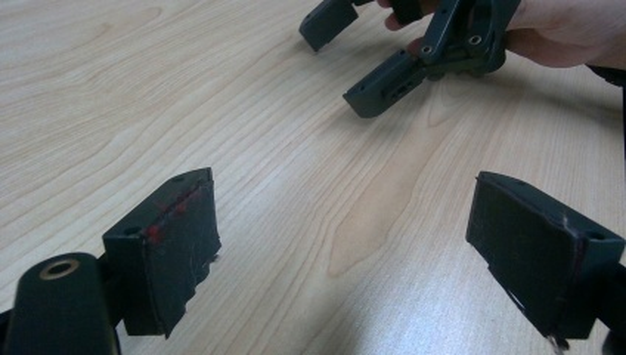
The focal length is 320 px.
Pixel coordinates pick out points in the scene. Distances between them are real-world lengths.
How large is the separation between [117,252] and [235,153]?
113 mm

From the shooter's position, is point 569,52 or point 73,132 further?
point 569,52

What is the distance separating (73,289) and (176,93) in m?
0.158

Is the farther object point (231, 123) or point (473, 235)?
point (231, 123)

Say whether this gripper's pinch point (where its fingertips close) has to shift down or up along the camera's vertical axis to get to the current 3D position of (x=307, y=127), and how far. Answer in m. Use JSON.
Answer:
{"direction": "up", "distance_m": 0.036}

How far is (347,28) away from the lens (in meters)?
0.275

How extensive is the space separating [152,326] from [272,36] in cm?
23.1

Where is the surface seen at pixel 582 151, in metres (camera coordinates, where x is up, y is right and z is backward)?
(0.018, 0.189, -0.221)

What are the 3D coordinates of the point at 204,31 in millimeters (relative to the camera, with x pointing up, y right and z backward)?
(108, -80, -237)

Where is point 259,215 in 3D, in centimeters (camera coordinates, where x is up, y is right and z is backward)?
(-1.8, -2.4, -15.0)

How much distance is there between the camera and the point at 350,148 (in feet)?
0.612

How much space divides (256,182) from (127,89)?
101 millimetres

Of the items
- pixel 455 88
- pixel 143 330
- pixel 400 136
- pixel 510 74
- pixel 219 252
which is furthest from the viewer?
pixel 510 74

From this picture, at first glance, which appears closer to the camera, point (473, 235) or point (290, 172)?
point (473, 235)

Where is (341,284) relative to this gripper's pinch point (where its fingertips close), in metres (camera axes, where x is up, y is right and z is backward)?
(-0.039, 0.002, -0.023)

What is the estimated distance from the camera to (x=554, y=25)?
188 mm

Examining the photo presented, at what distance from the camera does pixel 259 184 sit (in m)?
0.160

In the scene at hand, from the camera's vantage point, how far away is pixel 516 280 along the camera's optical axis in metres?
0.079

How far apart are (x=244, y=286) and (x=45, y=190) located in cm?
9.9

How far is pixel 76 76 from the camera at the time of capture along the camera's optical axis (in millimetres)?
187

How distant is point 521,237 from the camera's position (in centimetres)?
7.7

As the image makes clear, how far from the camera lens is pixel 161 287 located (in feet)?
0.214

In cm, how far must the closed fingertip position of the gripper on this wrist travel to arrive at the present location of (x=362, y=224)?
4.8

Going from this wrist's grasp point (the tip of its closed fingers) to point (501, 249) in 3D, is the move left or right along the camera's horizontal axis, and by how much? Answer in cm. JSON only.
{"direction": "right", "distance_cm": 4.0}

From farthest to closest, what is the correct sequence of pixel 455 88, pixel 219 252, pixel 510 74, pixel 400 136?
1. pixel 510 74
2. pixel 455 88
3. pixel 400 136
4. pixel 219 252

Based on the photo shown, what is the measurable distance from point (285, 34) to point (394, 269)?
0.650 ft

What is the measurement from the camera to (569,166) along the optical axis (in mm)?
209
